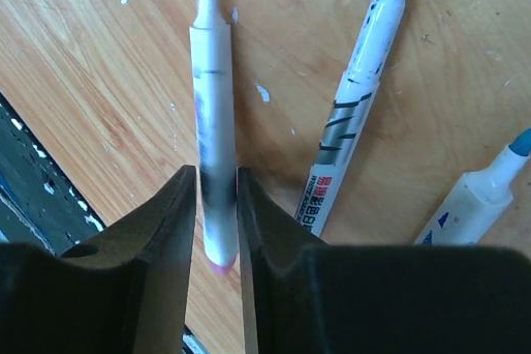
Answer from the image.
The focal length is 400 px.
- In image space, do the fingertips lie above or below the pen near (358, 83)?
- Below.
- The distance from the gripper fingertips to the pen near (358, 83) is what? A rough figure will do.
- Approx. 66 mm.
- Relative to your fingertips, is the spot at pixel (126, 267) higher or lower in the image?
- Lower.
